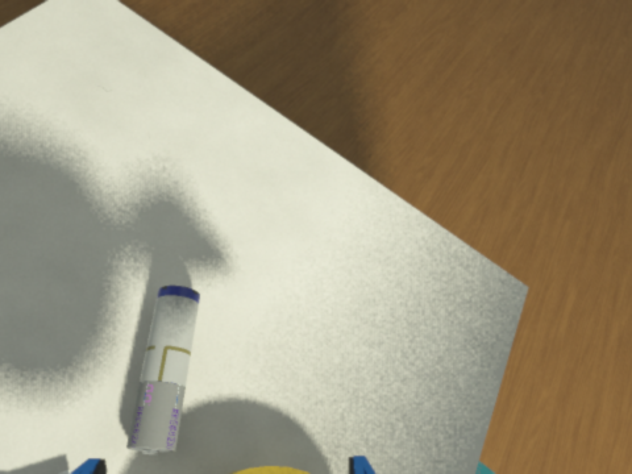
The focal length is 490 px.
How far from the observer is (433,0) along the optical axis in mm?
1542

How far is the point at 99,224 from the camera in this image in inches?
9.12

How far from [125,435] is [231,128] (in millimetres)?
166

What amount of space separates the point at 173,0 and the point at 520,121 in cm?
99.1

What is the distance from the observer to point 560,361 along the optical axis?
1084 mm

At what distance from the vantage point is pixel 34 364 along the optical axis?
7.80 inches

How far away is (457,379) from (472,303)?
0.156 ft

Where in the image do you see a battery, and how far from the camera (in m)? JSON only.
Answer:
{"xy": [165, 371], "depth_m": 0.196}

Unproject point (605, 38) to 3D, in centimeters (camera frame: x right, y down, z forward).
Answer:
(108.2, -74.2, 182.5)

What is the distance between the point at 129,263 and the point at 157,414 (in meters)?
0.07

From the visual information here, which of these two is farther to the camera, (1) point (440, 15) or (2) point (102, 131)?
(1) point (440, 15)

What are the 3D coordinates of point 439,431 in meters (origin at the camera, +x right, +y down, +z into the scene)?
(0.061, 0.097, 0.244)

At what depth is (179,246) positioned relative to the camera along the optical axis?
240mm

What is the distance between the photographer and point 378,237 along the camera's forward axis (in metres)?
0.28

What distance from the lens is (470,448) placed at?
245 millimetres

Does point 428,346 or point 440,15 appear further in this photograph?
point 440,15

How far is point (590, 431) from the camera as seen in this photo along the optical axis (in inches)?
40.56
